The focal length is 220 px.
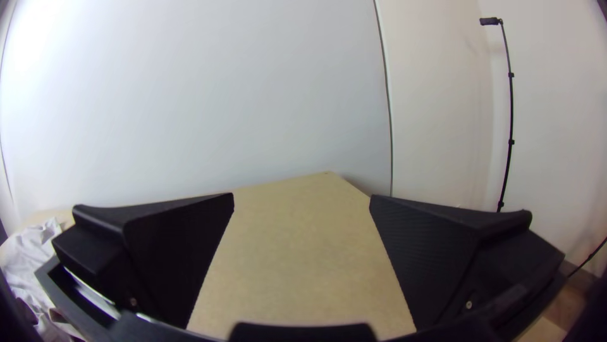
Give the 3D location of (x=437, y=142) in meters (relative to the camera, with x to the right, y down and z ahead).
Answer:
(0.561, -0.010, 0.788)

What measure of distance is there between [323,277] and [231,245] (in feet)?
0.520

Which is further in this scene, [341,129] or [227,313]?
[341,129]

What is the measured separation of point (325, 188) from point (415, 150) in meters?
0.478

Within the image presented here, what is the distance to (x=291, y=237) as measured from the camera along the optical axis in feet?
1.041

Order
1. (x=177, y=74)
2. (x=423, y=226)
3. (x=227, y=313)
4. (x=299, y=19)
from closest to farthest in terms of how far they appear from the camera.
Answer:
(x=423, y=226)
(x=227, y=313)
(x=177, y=74)
(x=299, y=19)

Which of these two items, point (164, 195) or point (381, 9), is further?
point (381, 9)

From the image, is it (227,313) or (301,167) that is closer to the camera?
(227,313)

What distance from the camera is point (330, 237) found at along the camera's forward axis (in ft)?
1.001

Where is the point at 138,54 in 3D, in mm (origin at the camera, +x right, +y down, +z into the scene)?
(-444, -247, 427)

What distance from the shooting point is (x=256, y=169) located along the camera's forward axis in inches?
23.35

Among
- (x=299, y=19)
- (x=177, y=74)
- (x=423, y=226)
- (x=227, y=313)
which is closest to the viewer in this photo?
(x=423, y=226)

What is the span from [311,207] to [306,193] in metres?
0.070

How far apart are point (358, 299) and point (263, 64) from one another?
0.554m

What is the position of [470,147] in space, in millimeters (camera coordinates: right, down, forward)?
(882, 14, 890)

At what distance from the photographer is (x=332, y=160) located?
661mm

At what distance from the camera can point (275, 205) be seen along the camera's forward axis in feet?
1.416

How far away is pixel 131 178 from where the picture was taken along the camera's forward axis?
47.8 centimetres

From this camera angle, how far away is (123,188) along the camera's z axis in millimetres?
470

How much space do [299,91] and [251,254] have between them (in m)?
0.440

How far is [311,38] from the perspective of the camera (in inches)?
22.62

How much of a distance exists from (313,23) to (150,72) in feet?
1.570

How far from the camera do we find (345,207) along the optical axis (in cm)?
39.0
